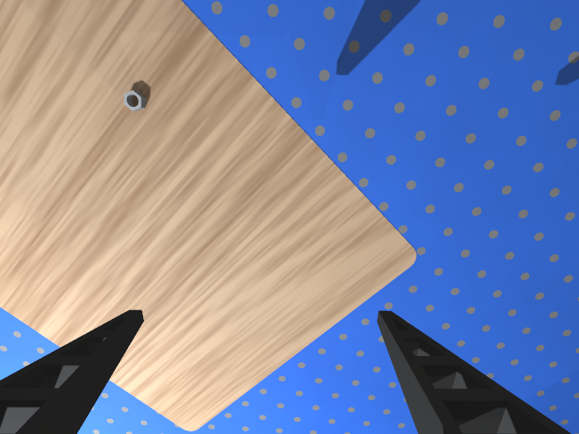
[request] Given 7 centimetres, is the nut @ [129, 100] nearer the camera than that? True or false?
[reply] false
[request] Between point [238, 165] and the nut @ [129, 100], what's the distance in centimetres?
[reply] 7.1 centimetres
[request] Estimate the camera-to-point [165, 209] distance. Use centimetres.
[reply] 18.9 centimetres
